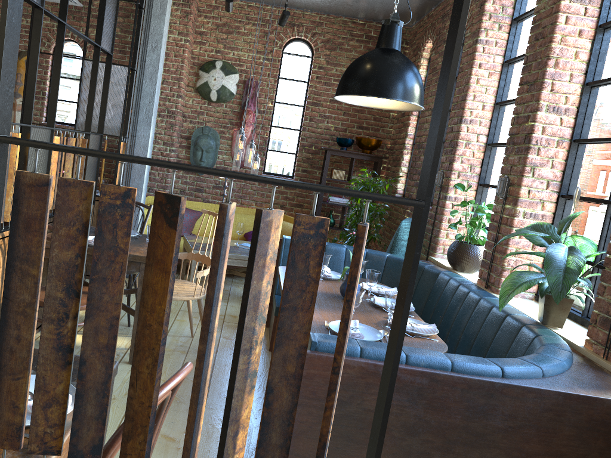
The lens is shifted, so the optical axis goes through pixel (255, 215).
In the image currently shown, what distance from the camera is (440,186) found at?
460cm

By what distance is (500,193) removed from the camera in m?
3.39

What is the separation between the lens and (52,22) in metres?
6.61

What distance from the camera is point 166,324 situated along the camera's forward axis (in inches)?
35.6

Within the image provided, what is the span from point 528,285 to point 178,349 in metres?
2.31

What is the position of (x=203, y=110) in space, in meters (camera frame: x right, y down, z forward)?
(-0.67, -1.35, 6.72)

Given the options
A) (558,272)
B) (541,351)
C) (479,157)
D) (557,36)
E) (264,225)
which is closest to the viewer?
(264,225)

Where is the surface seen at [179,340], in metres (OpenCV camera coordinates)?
(-0.57, 0.94, 3.95)

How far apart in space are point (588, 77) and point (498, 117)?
3.99 feet

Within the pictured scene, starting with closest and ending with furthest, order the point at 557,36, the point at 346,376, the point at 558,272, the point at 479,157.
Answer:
the point at 346,376, the point at 558,272, the point at 557,36, the point at 479,157

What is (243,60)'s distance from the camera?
6638 millimetres

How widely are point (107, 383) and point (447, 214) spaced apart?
13.3ft

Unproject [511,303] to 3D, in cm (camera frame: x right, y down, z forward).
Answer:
(153, 53, 315)

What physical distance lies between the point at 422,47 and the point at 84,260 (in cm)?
582

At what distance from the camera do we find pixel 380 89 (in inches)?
112

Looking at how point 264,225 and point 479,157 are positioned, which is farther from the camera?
point 479,157

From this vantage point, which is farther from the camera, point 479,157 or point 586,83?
point 479,157

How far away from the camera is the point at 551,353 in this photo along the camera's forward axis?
224 cm

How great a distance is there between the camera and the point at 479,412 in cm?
192

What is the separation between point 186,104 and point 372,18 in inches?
100

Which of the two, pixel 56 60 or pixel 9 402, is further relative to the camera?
pixel 56 60

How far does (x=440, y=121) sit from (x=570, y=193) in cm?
287

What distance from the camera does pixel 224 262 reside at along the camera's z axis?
2.98 ft
